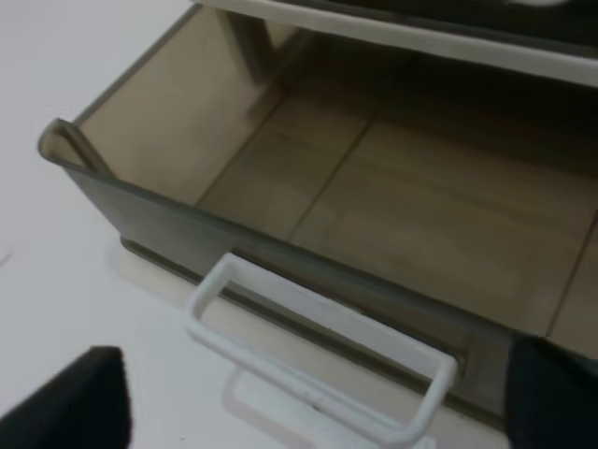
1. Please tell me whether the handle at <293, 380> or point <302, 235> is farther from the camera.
point <302, 235>
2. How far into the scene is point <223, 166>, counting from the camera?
370 millimeters
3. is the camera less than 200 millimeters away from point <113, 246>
no
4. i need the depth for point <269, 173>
358 millimeters
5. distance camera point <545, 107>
342 millimeters
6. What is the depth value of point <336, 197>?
334 millimeters
